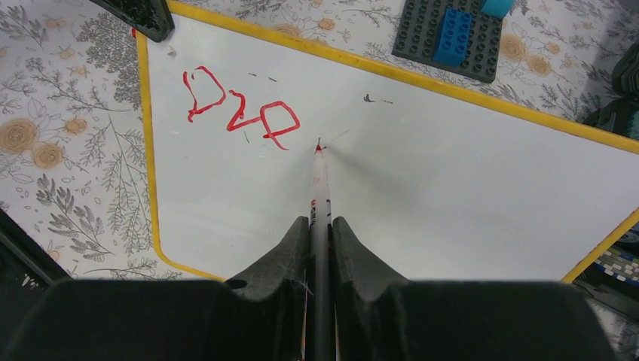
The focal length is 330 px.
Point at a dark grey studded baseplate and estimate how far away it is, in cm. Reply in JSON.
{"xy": [418, 31], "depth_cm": 39.8}
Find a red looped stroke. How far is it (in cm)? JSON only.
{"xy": [196, 110], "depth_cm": 19.5}
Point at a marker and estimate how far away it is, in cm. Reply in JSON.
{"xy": [320, 198], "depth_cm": 15.4}
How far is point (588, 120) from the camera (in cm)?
36.6
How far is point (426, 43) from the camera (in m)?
0.392
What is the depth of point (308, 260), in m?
0.116
